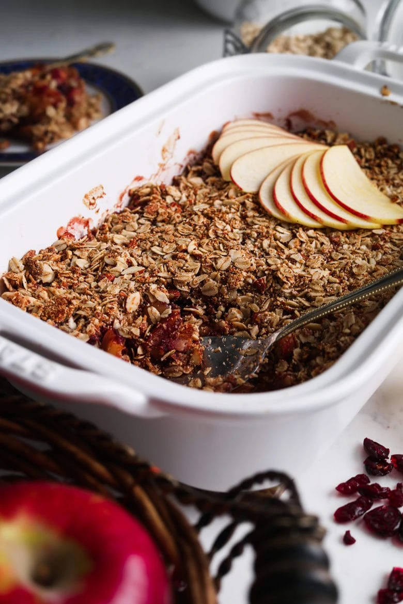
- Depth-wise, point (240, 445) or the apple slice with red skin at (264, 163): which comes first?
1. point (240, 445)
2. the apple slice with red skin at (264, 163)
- 1.
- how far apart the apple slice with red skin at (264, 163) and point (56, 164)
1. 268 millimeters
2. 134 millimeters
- 2.
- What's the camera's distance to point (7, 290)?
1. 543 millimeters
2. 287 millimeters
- 1.
